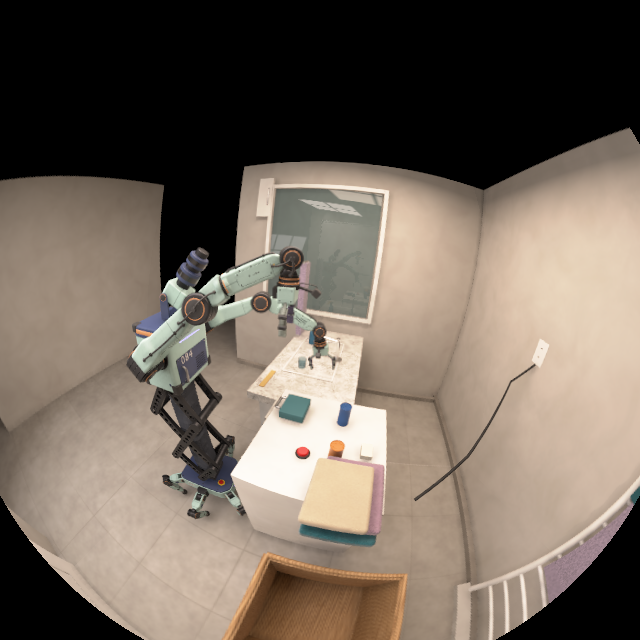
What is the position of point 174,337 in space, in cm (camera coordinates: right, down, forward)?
(-43.8, 5.3, 56.1)

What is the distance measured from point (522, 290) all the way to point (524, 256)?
26.9cm

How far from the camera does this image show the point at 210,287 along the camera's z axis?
0.57m

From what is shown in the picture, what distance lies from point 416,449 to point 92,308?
14.089ft

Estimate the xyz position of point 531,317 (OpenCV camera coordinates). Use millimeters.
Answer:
(1467, -17, 1024)

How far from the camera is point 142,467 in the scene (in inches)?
44.23

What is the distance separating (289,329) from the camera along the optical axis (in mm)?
2749

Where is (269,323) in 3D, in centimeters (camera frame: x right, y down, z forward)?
(-65.2, 4.5, 279.0)

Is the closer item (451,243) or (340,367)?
(340,367)

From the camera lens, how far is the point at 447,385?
2306 millimetres

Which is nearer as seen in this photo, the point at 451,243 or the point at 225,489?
the point at 225,489

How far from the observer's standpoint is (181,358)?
0.73 m

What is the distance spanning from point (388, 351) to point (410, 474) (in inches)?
56.52

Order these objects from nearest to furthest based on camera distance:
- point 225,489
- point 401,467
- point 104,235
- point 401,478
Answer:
point 225,489 → point 401,478 → point 401,467 → point 104,235

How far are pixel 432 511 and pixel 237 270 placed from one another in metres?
2.07

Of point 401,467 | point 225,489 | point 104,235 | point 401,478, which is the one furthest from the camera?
point 104,235

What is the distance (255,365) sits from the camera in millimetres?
2932

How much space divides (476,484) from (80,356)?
15.051ft

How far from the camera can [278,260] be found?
59.5cm

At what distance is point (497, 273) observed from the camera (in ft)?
5.03

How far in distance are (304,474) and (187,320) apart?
73.3cm

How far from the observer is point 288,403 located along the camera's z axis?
3.603 feet
